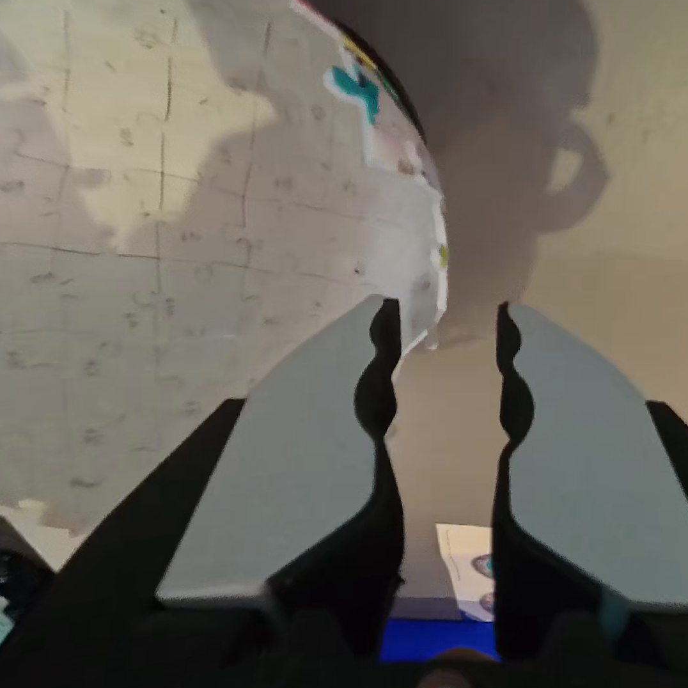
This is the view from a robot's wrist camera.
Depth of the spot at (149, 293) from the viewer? About 18.6 centimetres.
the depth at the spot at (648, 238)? Roughly 14.8 centimetres from the viewpoint.
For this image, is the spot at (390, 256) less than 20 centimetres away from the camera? yes
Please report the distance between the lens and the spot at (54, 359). 16.7 centimetres from the camera.
